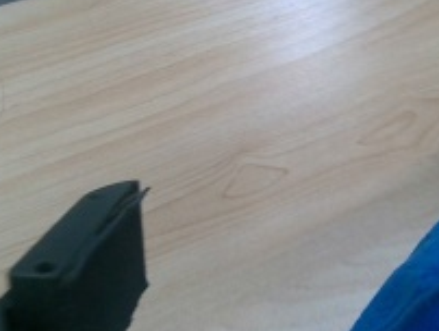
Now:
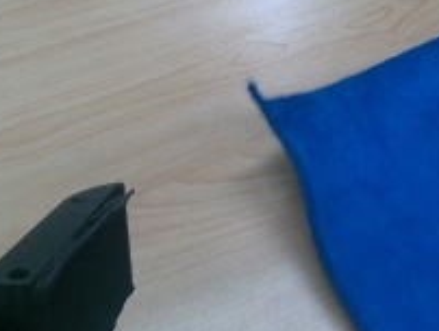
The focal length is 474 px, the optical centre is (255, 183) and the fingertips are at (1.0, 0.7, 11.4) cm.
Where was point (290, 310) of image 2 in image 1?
out of view
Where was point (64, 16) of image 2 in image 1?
[40, 136]
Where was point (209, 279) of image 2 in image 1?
out of view
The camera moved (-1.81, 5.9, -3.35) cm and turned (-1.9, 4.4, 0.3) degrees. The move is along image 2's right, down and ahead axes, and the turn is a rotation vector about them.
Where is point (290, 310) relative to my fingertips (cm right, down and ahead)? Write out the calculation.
In image 1: out of view, so can't triangulate
Depth ~ 17.0 cm
Right of the camera = (x - centre x) * depth / focal length = (290 - 255) * 17.0 / 474 = 1.3 cm
Down from the camera = (y - centre y) * depth / focal length = (310 - 183) * 17.0 / 474 = 4.6 cm
Offset = (right, down, depth) - fingertips = (1.3, 4.6, 17.0) - (1.0, 0.7, 11.4) = (0.3, 3.9, 5.6) cm
Between the fingers? no
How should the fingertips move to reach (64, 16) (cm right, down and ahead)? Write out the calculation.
In image 1: (40, 136)
Lens distortion: small
With the camera's turn undone = (40, 136) rotated by (1.9, -4.4, -0.3) degrees = (-7, 119)
Disparity in y = 119 - 16 = 103 px
Pixels from centre = 119 - 183 = -64 px
Depth = (focal length * move down - pixels from centre * move ahead) / disparity = (474 * 5.9 - (-64) * (-3.35)) / 103 = (2796.6 - 214.4) / 103 = 2582.2 / 103 = 25.1 cm
Right of the camera = (x - centre x) * depth / focal length = (64 - 255) * 25.1 / 474 = -10.1 cm
Down from the camera = (y - centre y) * depth / focal length = (16 - 183) * 25.1 / 474 = -8.8 cm
Offset = (right, down, depth) - fingertips = (-10.1, -8.8, 25.1) - (1.0, 0.7, 11.4) = (-11.1, -9.5, 13.7) cm
Between the fingers? no
